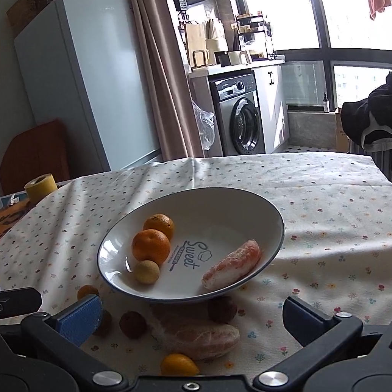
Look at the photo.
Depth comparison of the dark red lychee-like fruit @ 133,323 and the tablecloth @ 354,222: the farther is the tablecloth.
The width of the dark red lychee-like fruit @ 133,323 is 3 cm.
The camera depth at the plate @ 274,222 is 30 cm.
